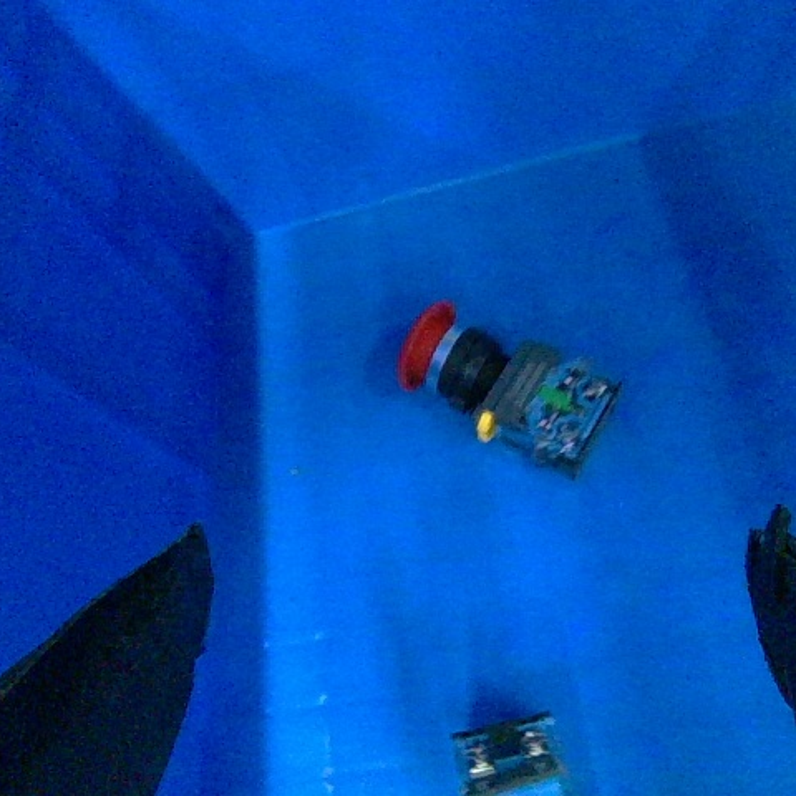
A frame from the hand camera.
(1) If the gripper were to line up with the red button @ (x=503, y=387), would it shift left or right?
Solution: right
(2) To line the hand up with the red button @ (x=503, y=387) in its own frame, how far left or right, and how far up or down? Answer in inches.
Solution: 0.9 in to the right / 2.1 in down
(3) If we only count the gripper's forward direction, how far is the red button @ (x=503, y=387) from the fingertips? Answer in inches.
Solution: 5.9 in
